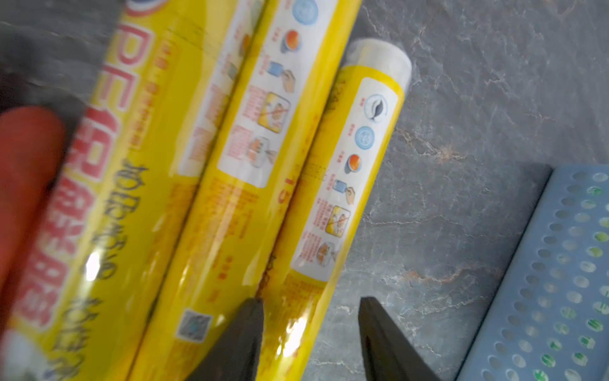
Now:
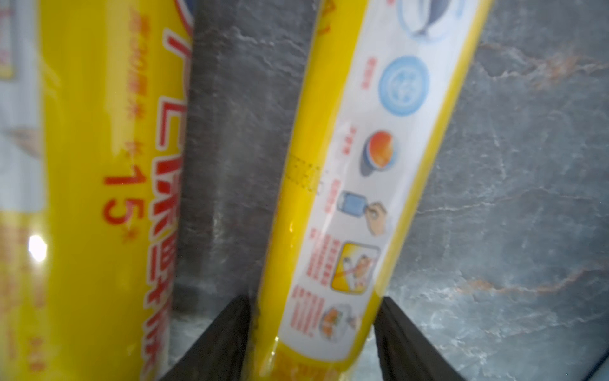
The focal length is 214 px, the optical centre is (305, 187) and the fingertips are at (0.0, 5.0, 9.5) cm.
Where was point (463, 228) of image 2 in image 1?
[405, 236]
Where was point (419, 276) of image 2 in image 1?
[382, 266]
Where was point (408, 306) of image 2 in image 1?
[375, 288]
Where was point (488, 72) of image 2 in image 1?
[417, 151]
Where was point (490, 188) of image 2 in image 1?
[418, 212]
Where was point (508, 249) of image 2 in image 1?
[427, 252]
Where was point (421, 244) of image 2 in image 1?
[384, 244]
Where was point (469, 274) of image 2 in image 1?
[408, 266]
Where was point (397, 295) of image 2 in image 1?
[369, 279]
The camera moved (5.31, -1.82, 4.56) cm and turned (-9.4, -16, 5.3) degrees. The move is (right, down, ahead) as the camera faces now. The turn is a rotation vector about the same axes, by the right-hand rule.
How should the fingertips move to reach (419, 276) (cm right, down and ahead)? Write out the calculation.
In image 1: (382, 266)
Lens distortion: small
Without the rotation = (382, 266) rotated by (9.4, 16, -5.3) degrees = (460, 226)
Parallax in y = 226 − 276 = -50 px
Pixels from centre = 226 − 187 = 39 px
Depth = (focal length × move down − pixels from centre × move ahead) ÷ parallax = (214 × (-1.82) − 39 × 4.56) ÷ (-50) = (-389.48 − 177.84) ÷ (-50) = -567.32 ÷ (-50) = 11.3 cm
Right of the camera ≈ 6.0 cm
Down from the camera ≈ 4.4 cm
From the fingertips = (right, down, depth) − fingertips = (6.0, 4.4, 11.3) − (0.0, 5.0, 9.5) = (6.0, -0.6, 1.8) cm
Between the fingers? no
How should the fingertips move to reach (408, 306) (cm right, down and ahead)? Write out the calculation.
In image 1: (375, 288)
Lens distortion: small
Without the rotation = (375, 288) rotated by (9.4, 16, -5.3) degrees = (451, 249)
Parallax in y = 249 − 306 = -57 px
Pixels from centre = 249 − 187 = 62 px
Depth = (focal length × move down − pixels from centre × move ahead) ÷ parallax = (214 × (-1.82) − 62 × 4.56) ÷ (-57) = (-389.48 − 282.72) ÷ (-57) = -672.2 ÷ (-57) = 11.8 cm
Right of the camera ≈ 5.7 cm
Down from the camera ≈ 6.2 cm
From the fingertips = (right, down, depth) − fingertips = (5.7, 6.2, 11.8) − (0.0, 5.0, 9.5) = (5.7, 1.2, 2.3) cm
Between the fingers? no
